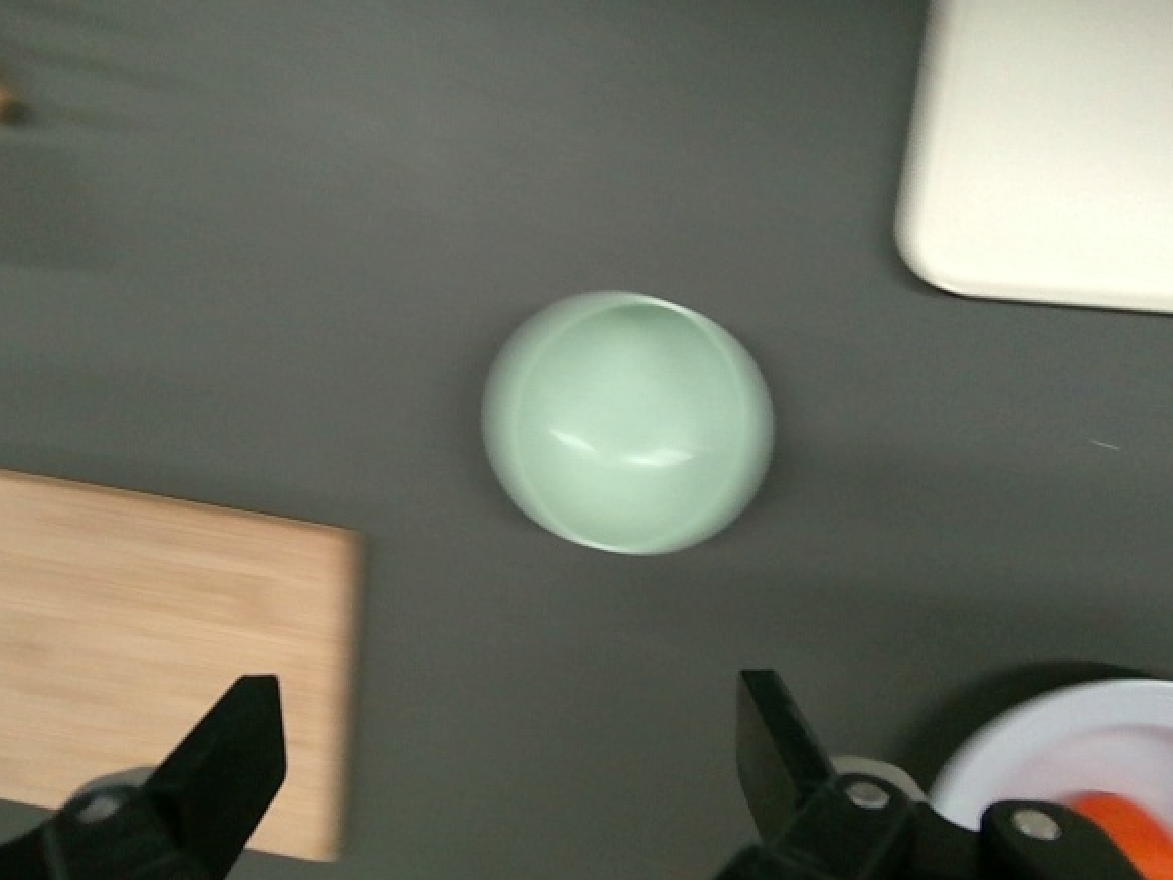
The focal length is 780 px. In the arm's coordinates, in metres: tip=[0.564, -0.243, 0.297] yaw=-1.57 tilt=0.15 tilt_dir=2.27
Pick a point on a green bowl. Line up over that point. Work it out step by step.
Green bowl: at (628, 419)
Where the gripper would land: (601, 443)
Offset right in the picture ≈ 0.015 m
Offset up in the picture ≈ 0.013 m
Picture right, in the arm's axes = (cos(yaw), sin(yaw)) = (cos(-1.57), sin(-1.57)) = (0.001, -1.000)
Picture up, in the arm's axes = (-sin(yaw), cos(yaw)) = (1.000, 0.001)
Move = offset right * picture right + offset up * picture up = 0.015 * (0.001, -1.000) + 0.013 * (1.000, 0.001) = (0.013, -0.015) m
Target = tip + move = (0.564, -0.243) + (0.013, -0.015) = (0.577, -0.258) m
Length of the move = sqrt(0.013^2 + (-0.015)^2) = 0.01985 m
Lined up already (within 0.02 m)? 0.01985 < 0.02, so yes
